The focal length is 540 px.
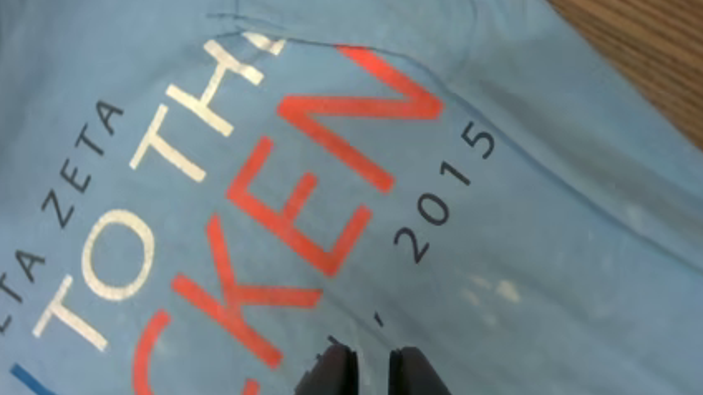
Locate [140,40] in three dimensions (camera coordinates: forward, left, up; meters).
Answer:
(0.229, 0.090, 0.067)

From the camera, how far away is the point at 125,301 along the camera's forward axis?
237mm

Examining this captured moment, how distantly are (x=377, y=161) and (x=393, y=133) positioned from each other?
0.043 ft

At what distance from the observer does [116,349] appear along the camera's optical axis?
0.784 ft

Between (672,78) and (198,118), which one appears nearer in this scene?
(672,78)

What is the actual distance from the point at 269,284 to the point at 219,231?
0.030 metres

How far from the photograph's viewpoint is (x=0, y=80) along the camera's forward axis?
241 mm

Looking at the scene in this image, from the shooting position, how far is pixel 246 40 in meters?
0.222

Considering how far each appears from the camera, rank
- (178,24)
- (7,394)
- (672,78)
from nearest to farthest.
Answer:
(672,78)
(178,24)
(7,394)

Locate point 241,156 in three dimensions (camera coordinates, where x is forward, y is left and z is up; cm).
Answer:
(22.5, 4.5, 1.7)

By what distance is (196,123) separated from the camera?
0.745 ft

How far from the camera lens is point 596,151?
0.663 ft

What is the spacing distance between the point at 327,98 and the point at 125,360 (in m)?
0.143

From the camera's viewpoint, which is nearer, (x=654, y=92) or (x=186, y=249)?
(x=654, y=92)

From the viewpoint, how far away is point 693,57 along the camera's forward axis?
0.639ft

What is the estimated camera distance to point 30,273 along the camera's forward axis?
0.799ft

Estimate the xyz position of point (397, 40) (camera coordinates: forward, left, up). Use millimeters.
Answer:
(212, -18, 63)

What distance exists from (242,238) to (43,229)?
0.091 m

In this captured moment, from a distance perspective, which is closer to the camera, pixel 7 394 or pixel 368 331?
pixel 368 331

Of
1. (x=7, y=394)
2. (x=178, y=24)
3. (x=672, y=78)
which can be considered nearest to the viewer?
(x=672, y=78)

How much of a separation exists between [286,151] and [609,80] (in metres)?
0.130

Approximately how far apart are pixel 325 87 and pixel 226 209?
0.215 ft

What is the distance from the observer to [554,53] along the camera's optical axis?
0.203 meters
